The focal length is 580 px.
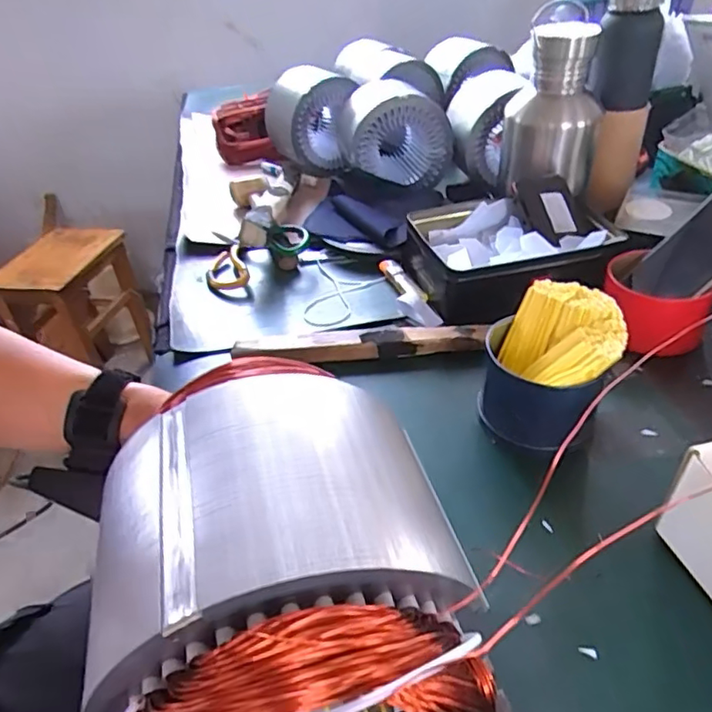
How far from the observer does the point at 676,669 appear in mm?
345

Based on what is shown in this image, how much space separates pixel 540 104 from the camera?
0.714 metres

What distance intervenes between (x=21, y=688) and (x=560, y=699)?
16.25 inches

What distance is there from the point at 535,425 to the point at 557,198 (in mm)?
338

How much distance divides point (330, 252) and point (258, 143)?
0.426m

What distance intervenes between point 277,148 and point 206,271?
40.2 cm

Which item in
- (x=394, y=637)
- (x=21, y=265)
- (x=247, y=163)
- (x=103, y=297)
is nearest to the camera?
(x=394, y=637)

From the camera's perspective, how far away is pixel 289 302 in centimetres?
70.1

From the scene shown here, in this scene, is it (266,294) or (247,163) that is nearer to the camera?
(266,294)

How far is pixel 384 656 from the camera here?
0.563 ft

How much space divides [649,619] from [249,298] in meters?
0.524

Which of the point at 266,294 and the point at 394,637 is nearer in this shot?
the point at 394,637

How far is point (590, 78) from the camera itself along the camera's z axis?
0.699 metres

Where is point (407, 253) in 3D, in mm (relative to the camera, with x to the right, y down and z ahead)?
(64, -129, 722)

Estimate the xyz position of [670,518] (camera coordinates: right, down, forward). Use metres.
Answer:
(0.215, 0.111, 0.392)

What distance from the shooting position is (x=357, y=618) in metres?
0.175

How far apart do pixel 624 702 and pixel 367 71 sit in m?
1.093

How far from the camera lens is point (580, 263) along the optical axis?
24.56 inches

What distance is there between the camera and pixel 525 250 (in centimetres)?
66.0

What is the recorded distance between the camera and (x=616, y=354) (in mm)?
425

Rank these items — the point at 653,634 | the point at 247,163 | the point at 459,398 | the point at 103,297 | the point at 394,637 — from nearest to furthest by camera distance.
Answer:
the point at 394,637
the point at 653,634
the point at 459,398
the point at 247,163
the point at 103,297

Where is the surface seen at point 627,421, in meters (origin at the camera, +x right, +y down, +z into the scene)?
(0.235, 0.056, 0.498)

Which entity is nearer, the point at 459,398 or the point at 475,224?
the point at 459,398
